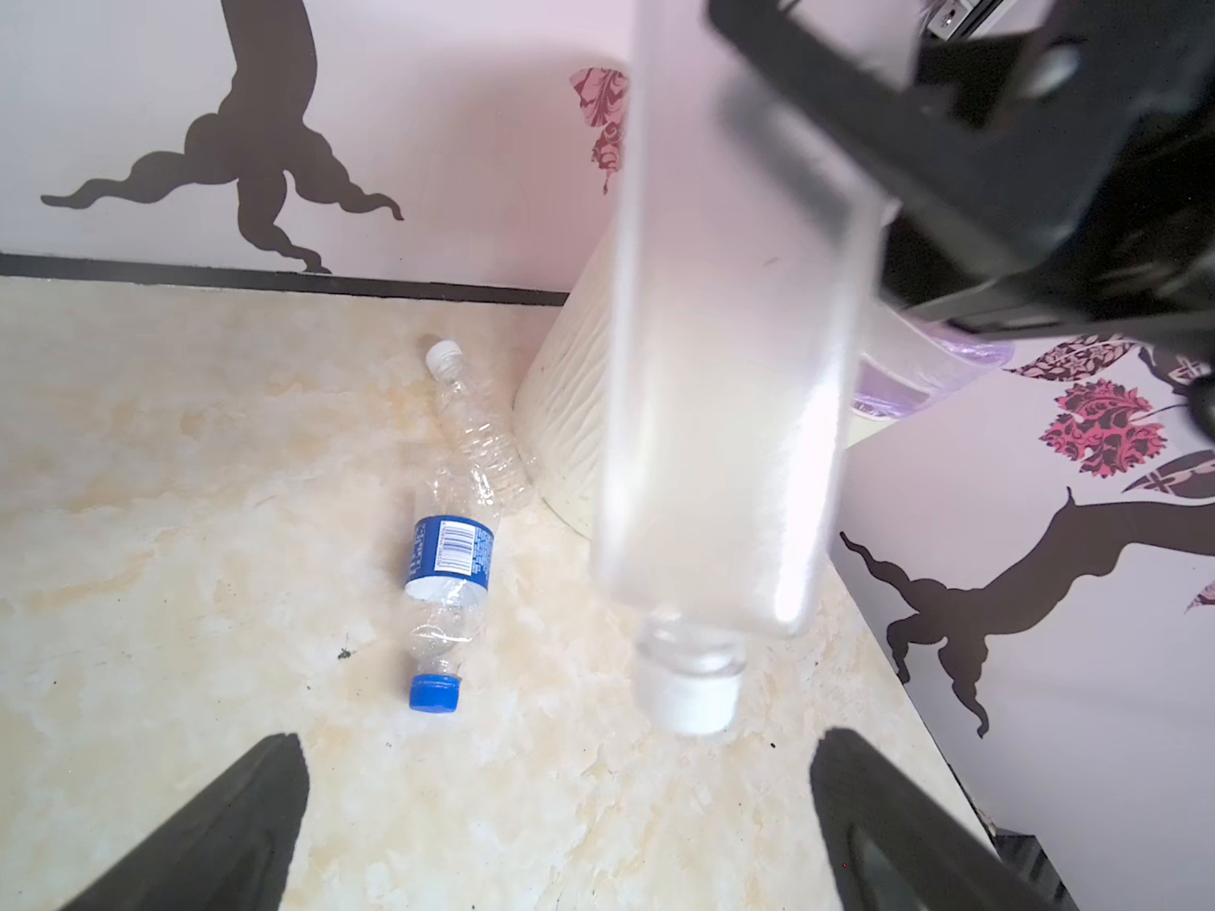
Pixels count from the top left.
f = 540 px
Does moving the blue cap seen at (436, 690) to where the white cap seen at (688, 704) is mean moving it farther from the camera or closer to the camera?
closer

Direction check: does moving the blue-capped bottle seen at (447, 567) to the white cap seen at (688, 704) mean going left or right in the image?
right

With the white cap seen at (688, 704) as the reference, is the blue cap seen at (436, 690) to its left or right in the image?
left

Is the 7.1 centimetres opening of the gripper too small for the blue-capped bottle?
No

